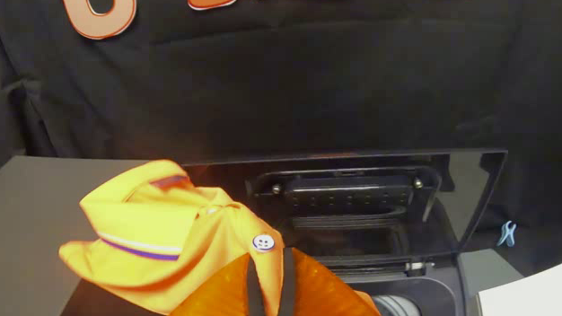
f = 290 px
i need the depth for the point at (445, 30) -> The distance between the lens and the point at (445, 30) is 0.541 m.
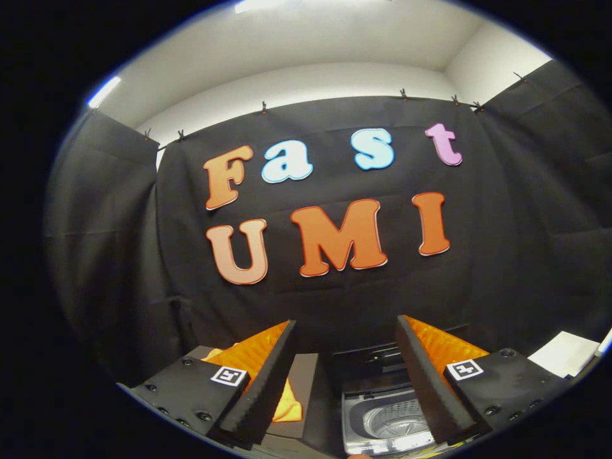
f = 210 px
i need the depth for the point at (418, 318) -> The distance between the lens and the point at (418, 318) is 0.755 m.
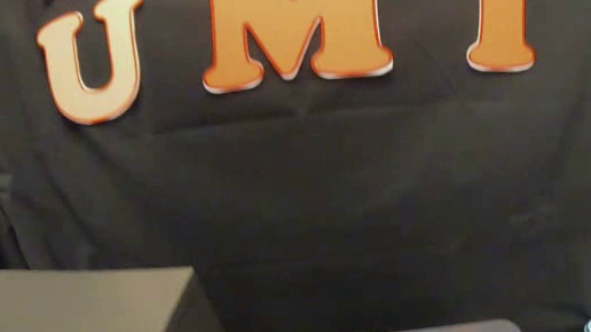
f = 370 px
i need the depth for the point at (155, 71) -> The distance between the lens and the point at (155, 71) is 0.715 m.
